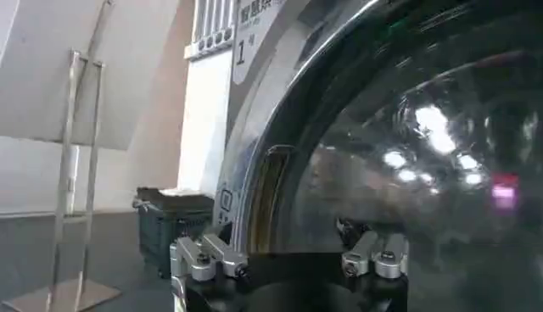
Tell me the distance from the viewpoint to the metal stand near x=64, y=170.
I'd estimate 113 centimetres.
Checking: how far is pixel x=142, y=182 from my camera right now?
Depth: 304 centimetres.
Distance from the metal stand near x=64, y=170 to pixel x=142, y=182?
Somewhere around 201 centimetres.
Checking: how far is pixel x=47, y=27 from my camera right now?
Maybe 102 centimetres.
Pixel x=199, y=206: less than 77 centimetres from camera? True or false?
false
